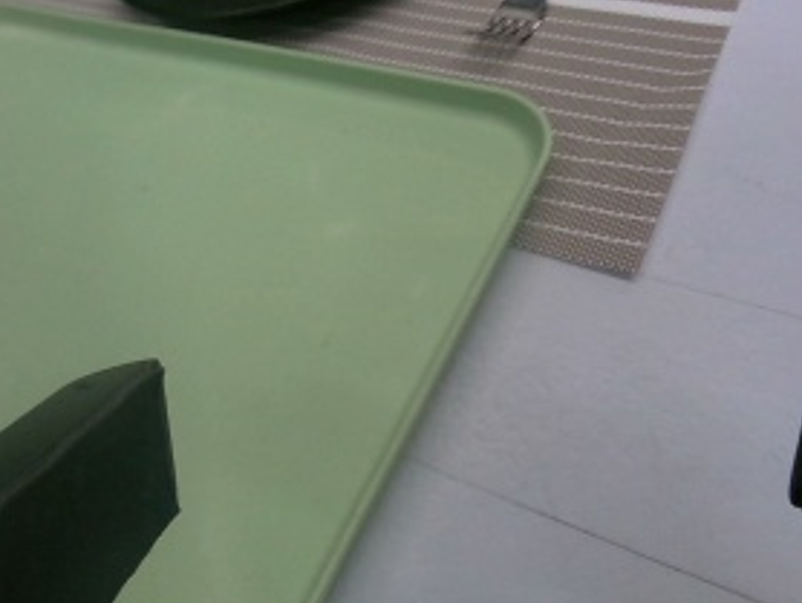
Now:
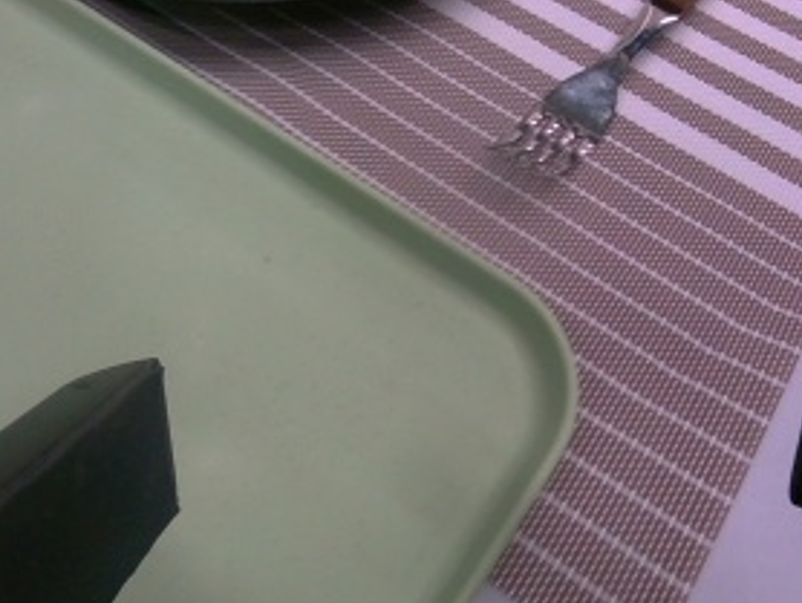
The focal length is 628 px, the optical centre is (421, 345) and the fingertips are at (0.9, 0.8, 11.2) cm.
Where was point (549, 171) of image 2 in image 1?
[512, 44]
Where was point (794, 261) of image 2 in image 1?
[691, 46]
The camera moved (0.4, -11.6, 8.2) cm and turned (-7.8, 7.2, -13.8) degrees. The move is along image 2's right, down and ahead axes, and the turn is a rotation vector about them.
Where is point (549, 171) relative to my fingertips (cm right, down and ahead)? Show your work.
Same point in image 1: (512, 44)
Lens distortion: small
With the camera's turn undone = (512, 44) rotated by (7.8, -7.2, 13.8) degrees = (520, -38)
Disparity in y = -38 - 171 = -209 px
Pixels from centre = -38 - 345 = -383 px
Depth = (focal length × move down - pixels from centre × move ahead) / disparity = (628 × (-11.6) - (-383) × 8.2) / (-209) = (-7284.8 - (-3140.6)) / (-209) = -4144.2 / (-209) = 19.8 cm
Right of the camera = (x - centre x) × depth / focal length = (549 - 421) × 19.8 / 628 = 4.0 cm
Down from the camera = (y - centre y) × depth / focal length = (171 - 345) × 19.8 / 628 = -5.5 cm
Offset = (right, down, depth) - fingertips = (4.0, -5.5, 19.8) - (0.9, 0.8, 11.2) = (3.1, -6.3, 8.6) cm
Between the fingers? no
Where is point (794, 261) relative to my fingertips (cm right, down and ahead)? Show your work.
Same point in image 1: (691, 46)
Lens distortion: small
With the camera's turn undone = (691, 46) rotated by (7.8, -7.2, 13.8) degrees = (691, 21)
Disparity in y = 21 - 261 = -240 px
Pixels from centre = 21 - 345 = -324 px
Depth = (focal length × move down - pixels from centre × move ahead) / disparity = (628 × (-11.6) - (-324) × 8.2) / (-240) = (-7284.8 - (-2656.8)) / (-240) = -4628 / (-240) = 19.3 cm
Right of the camera = (x - centre x) × depth / focal length = (794 - 421) × 19.3 / 628 = 11.5 cm
Down from the camera = (y - centre y) × depth / focal length = (261 - 345) × 19.3 / 628 = -2.6 cm
Offset = (right, down, depth) - fingertips = (11.5, -2.6, 19.3) - (0.9, 0.8, 11.2) = (10.6, -3.4, 8.1) cm
Between the fingers? no
